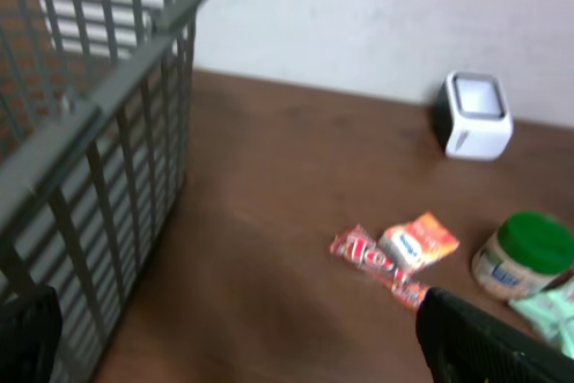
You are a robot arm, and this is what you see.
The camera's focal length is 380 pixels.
1. Along the gripper's pointing direction, would the red snack packet lie beyond a 50 centimetres advance?
(a) Yes (b) No
(b)
2. Along the gripper's pointing direction, would the green lid lie beyond a 54 centimetres advance?
(a) No (b) Yes
(a)
3. Should you shift left or right to be lined up with the red snack packet?
(a) right (b) left
(a)
4. Lateral offset direction of the green lid relative to the TCP: left or right?
(a) left (b) right
(b)
